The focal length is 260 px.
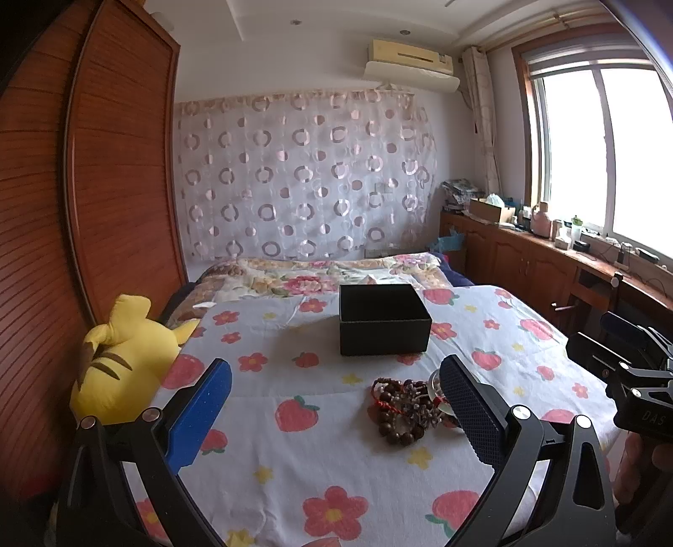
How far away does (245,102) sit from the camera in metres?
1.677

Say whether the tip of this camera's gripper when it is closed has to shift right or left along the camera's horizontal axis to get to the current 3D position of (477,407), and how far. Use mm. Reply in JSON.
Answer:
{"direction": "right", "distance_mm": 49}

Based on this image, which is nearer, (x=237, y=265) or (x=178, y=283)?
(x=178, y=283)

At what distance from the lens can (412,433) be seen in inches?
8.95

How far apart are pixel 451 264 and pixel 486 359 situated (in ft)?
5.840

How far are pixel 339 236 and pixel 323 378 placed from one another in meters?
2.021

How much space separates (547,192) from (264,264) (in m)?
2.233

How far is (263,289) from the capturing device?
47.48 inches

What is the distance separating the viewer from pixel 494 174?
5.982 ft

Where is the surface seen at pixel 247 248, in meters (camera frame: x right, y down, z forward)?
(-0.786, -0.327, 2.176)

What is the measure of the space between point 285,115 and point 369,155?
80.0 cm

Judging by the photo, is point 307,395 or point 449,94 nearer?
point 307,395

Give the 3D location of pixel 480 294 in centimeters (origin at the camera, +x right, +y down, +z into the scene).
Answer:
(33.0, 2.0, 52.8)

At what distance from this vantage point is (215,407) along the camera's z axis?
8.9 cm

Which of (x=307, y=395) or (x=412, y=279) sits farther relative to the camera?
(x=412, y=279)

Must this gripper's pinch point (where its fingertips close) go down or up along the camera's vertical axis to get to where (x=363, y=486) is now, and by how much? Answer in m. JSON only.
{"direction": "down", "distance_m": 0.145}

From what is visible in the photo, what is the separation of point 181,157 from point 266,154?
2.554ft

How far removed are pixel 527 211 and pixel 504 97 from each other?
1.085 m

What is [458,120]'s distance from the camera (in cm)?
195.2

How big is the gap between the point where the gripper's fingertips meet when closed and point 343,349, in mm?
230

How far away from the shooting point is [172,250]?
113.3 centimetres

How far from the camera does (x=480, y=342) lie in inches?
14.53

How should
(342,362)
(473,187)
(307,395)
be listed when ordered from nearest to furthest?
(307,395) → (342,362) → (473,187)

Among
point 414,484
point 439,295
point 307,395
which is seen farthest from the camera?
point 439,295

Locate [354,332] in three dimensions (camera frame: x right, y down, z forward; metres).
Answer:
(0.024, 0.062, 0.341)

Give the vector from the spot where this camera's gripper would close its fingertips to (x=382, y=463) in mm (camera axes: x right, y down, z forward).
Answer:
(44, 135, 72)

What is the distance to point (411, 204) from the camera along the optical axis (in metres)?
2.203
